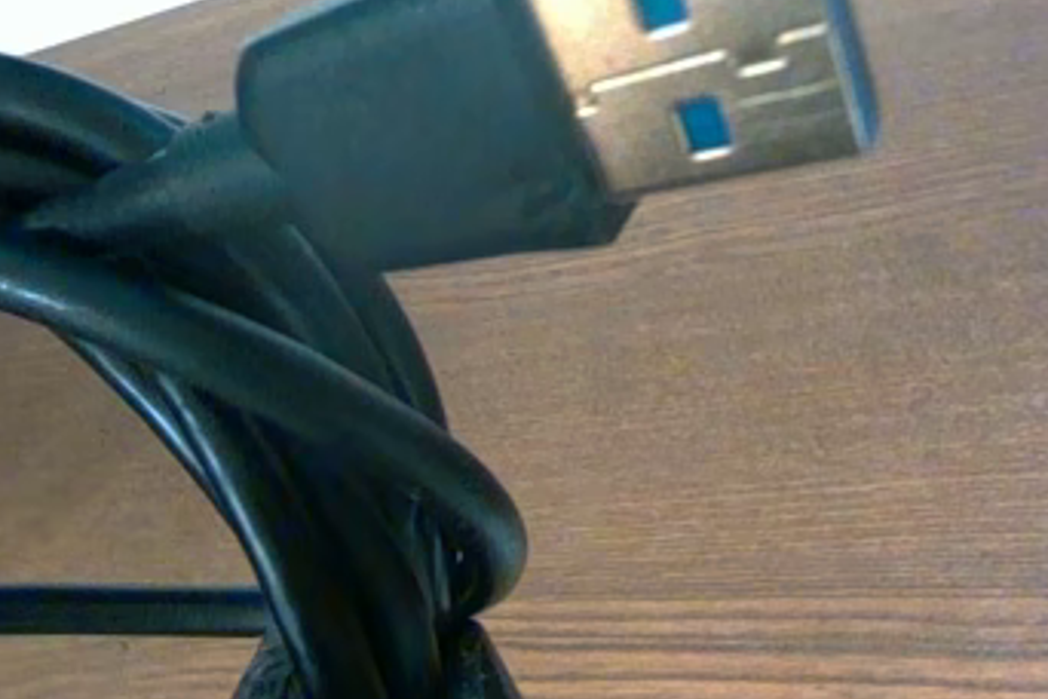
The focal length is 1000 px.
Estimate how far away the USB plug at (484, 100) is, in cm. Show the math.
Real span: about 3.9 cm
Edges: (265, 157), (846, 7)
Span in pixels = sqrt((846 - 265)^2 + (157 - 7)^2) = 600 px
Distance from the camera = focal length * real span / span in pixels = 1000 * 3.9 / 600 = 6.5 cm
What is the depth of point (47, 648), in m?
0.45
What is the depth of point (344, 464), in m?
0.08
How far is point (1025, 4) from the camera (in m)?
0.41
